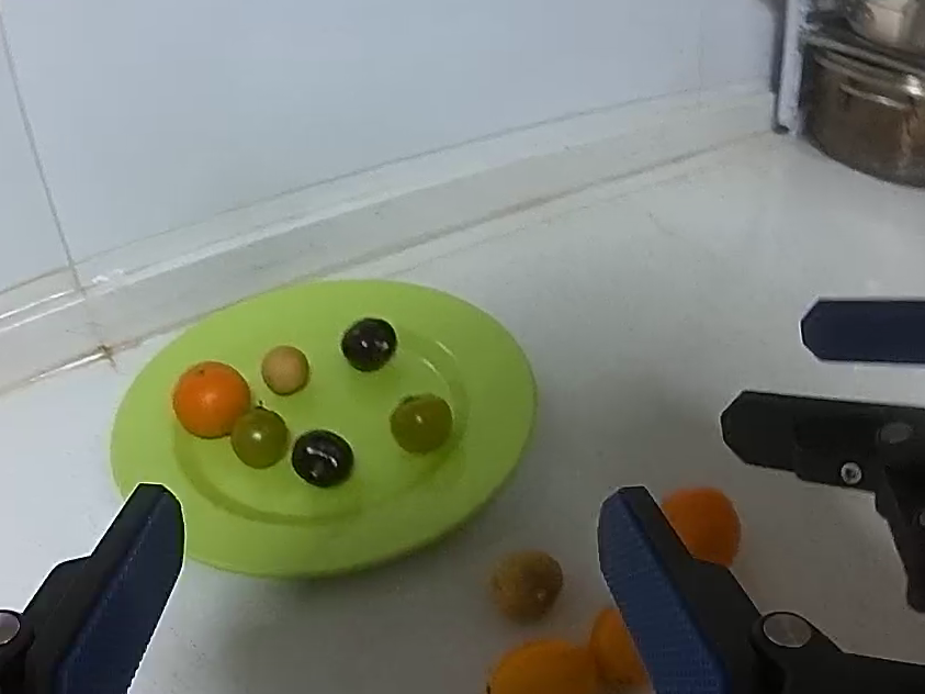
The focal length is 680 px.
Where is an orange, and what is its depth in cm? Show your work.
Pixel: (212, 393)
Edges: (185, 429), (233, 368)
Span in pixels = sqrt((233 - 185)^2 + (429 - 368)^2) = 78 px
True span ≈ 4.1 cm
Depth = focal length * true span / span in pixels = 680 * 4.1 / 78 = 35.7 cm
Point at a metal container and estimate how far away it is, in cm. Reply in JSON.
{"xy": [889, 125], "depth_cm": 51.0}
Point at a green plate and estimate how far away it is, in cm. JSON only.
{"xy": [248, 522], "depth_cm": 28.7}
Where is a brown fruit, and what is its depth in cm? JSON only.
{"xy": [529, 581], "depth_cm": 23.5}
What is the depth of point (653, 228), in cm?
49.9
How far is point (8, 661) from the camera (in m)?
0.06
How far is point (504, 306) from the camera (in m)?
0.43
